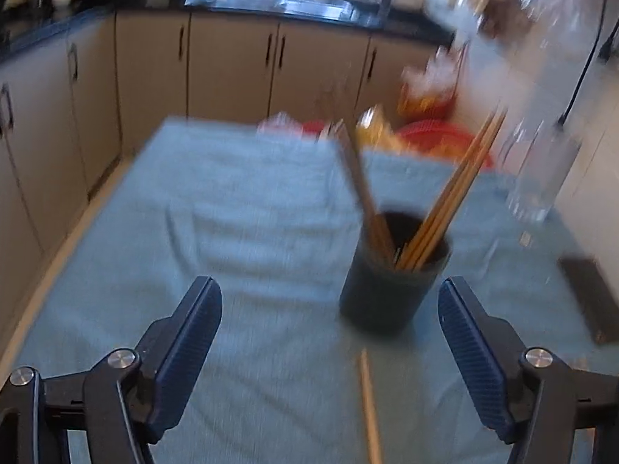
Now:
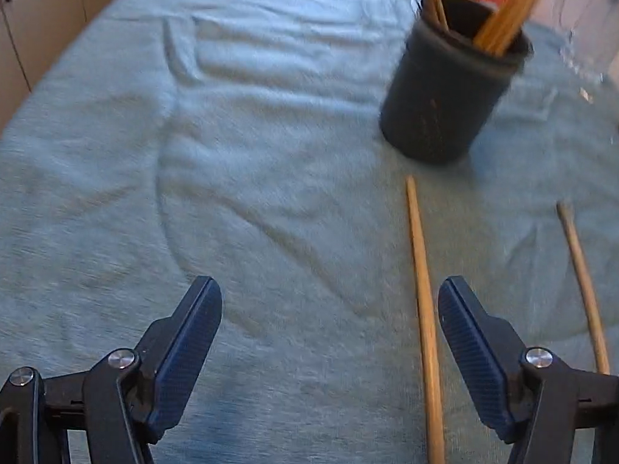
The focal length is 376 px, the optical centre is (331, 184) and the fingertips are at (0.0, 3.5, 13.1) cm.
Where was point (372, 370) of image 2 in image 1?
out of view
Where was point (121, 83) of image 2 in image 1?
[138, 269]
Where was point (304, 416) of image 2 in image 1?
out of view
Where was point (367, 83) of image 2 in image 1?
[330, 271]
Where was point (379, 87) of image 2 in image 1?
[340, 274]
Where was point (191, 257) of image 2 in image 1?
[209, 413]
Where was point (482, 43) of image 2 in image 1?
[406, 259]
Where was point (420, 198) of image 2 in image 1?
[370, 364]
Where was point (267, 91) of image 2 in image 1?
[253, 283]
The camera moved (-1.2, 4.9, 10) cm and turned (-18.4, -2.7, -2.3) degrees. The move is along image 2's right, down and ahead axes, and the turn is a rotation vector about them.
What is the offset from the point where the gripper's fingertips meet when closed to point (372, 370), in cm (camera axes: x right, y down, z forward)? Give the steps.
Same point in image 1: out of view, so can't triangulate
Depth ≈ 16.9 cm
Right of the camera ≈ 2.1 cm
Down from the camera ≈ 9.2 cm
From the fingertips = (right, down, depth) - fingertips = (2.1, 9.2, 16.9) - (0.0, 3.5, 13.1) = (2.1, 5.7, 3.8) cm
If I closed now, would that point be between the fingertips? no
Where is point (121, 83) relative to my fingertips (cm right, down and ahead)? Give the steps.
Same point in image 1: (138, 269)
Lens distortion: too large to triangulate
Depth ≈ 25.6 cm
Right of the camera ≈ -16.6 cm
Down from the camera ≈ -7.9 cm
From the fingertips = (right, down, depth) - fingertips = (-16.6, -7.9, 25.6) - (0.0, 3.5, 13.1) = (-16.6, -11.4, 12.5) cm
If I closed now, would that point be between the fingertips? no
